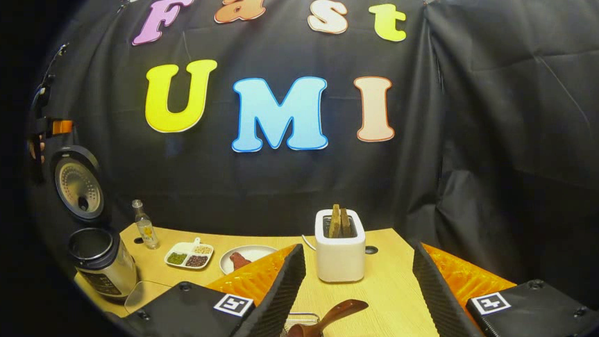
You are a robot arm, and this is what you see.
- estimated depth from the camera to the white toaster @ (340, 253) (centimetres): 49.1
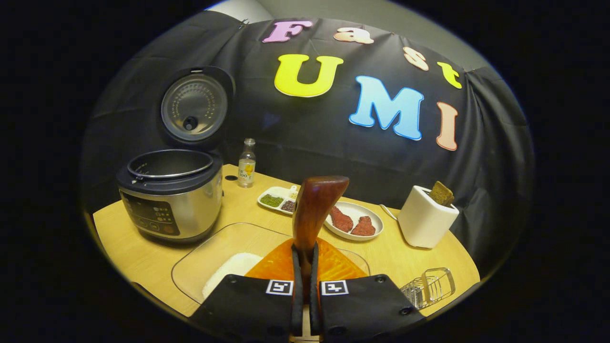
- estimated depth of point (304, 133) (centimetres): 66.5
